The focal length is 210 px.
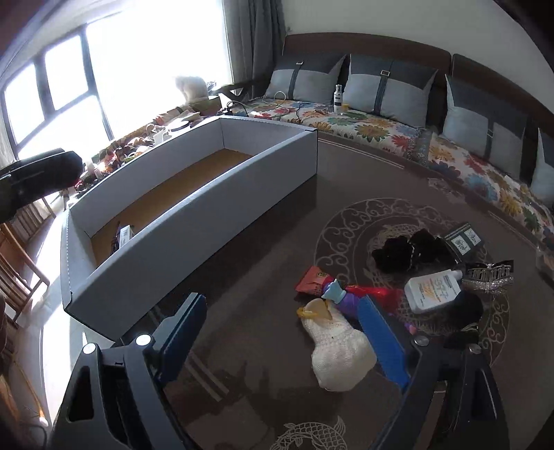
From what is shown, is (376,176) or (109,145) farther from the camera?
(109,145)

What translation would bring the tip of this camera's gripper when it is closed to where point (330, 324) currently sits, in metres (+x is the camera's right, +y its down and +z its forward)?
(0.049, 0.050, 0.068)

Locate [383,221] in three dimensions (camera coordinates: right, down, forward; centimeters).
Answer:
(17.4, -2.8, 33.2)

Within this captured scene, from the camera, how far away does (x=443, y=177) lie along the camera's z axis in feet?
1.40

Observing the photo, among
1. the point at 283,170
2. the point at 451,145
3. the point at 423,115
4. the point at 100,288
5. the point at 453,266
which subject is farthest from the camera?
the point at 423,115

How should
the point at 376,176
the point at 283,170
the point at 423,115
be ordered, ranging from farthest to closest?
the point at 423,115
the point at 376,176
the point at 283,170

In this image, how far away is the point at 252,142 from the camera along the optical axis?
0.48 meters

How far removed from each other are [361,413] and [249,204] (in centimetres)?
31.5

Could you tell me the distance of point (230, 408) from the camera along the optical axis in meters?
0.17

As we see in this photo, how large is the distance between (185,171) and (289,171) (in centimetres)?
29.9

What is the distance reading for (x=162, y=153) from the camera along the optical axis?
431 mm

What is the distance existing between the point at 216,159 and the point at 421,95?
1.16 m

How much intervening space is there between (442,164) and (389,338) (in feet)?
2.86

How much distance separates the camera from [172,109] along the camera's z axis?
109.8 centimetres

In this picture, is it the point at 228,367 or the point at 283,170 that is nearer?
the point at 228,367

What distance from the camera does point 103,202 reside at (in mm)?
357

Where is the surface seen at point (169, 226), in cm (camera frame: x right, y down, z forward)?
(-12.9, -1.3, 22.4)

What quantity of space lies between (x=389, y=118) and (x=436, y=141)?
0.31m

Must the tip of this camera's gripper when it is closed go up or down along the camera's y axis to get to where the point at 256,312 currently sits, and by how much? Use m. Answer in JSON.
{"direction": "down", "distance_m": 0.053}

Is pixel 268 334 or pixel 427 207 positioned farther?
pixel 427 207

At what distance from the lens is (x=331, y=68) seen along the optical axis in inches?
42.35

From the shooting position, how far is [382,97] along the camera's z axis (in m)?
0.91

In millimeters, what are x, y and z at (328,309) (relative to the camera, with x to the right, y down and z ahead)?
(51, 77, 214)

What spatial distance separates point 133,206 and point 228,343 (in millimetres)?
401

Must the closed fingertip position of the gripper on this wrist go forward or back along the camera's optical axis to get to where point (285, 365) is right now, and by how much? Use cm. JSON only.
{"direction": "forward", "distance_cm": 7.0}

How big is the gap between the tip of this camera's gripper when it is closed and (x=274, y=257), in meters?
0.17

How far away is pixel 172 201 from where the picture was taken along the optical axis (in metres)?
0.41
